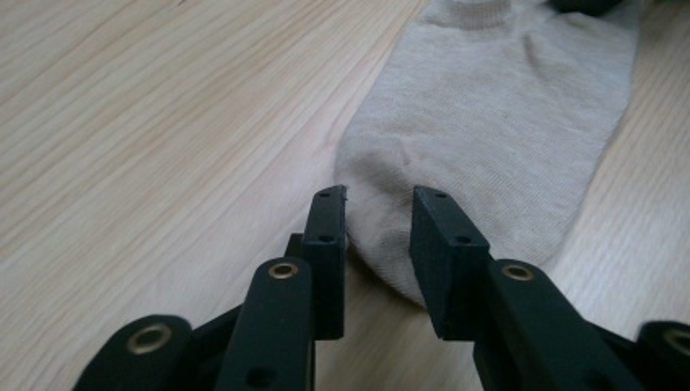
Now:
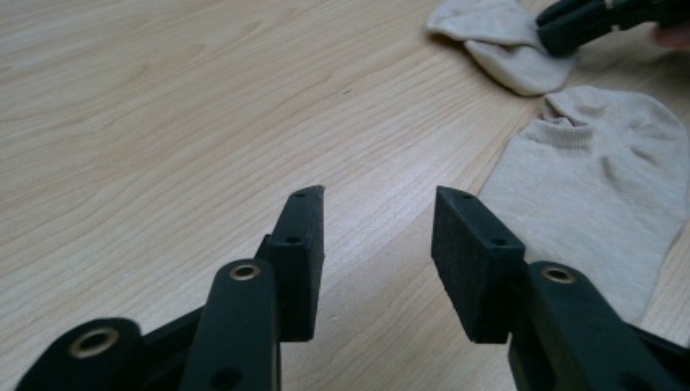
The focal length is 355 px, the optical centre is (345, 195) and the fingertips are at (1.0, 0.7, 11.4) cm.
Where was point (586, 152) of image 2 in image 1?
[503, 30]
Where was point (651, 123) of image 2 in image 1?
out of view
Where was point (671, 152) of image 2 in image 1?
[615, 14]
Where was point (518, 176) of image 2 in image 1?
[410, 79]
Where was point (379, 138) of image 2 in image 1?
[233, 55]
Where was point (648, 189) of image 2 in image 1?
[580, 73]
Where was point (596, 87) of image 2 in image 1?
out of view
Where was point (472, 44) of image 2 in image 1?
out of view
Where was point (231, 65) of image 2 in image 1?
out of view
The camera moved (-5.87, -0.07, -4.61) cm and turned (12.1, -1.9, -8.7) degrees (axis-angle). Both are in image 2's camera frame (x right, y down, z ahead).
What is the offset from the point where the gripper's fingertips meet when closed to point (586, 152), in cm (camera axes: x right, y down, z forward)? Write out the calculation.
Same point in image 1: (503, 30)
Lens distortion: small
Without the rotation = (503, 30) rotated by (-12.1, 1.9, 8.7) degrees = (523, 137)
Parallax in x = 523 − 586 = -63 px
Pixels from centre = 523 − 345 = 178 px
Depth = (focal length × move right − pixels from centre × move ahead) / parallax = (355 × (-5.87) − 178 × (-4.61)) / (-63) = (-2083.85 − (-820.58)) / (-63) = -1263.27 / (-63) = 20.1 cm
Right of the camera ≈ 13.9 cm
Down from the camera ≈ -2.5 cm
Offset = (right, down, depth) − fingertips = (13.9, -2.5, 20.1) − (1.0, 0.7, 11.4) = (12.9, -3.2, 8.7) cm
If I closed now, would that point be between the fingertips? no
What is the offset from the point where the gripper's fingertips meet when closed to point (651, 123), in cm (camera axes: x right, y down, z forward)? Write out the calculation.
Same point in image 1: out of view, so can't triangulate
Estimated depth ≈ 20.8 cm
Right of the camera ≈ 18.2 cm
Down from the camera ≈ -4.3 cm
Offset = (right, down, depth) − fingertips = (18.2, -4.3, 20.8) − (1.0, 0.7, 11.4) = (17.2, -5.0, 9.4) cm
If I closed now, would that point be between the fingertips? no
